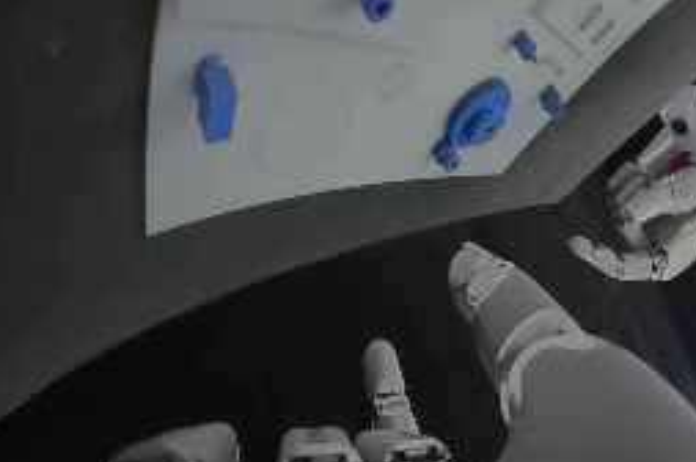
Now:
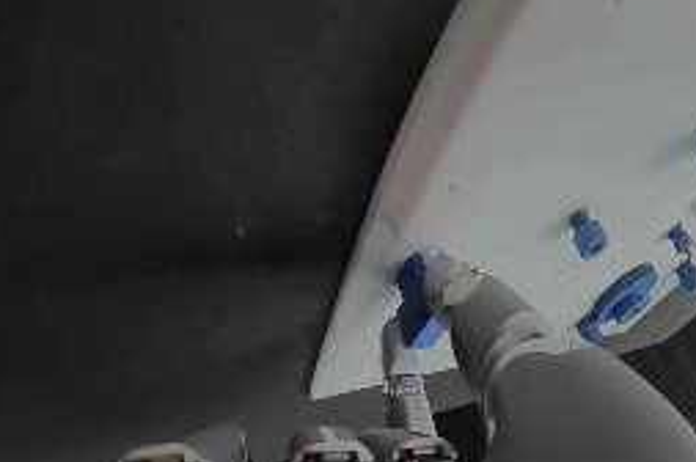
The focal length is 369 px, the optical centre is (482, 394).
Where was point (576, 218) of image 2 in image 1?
out of view
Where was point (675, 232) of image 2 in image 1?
[519, 40]
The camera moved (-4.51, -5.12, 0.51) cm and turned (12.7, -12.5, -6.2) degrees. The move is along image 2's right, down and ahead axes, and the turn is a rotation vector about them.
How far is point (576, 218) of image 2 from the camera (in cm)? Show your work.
Match in image 1: out of view, so can't triangulate
Depth by eye ≈ 13.9 cm
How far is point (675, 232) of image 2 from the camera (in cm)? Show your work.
Match in image 1: (519, 40)
Lens distortion: too large to triangulate
Depth by eye ≈ 23.7 cm
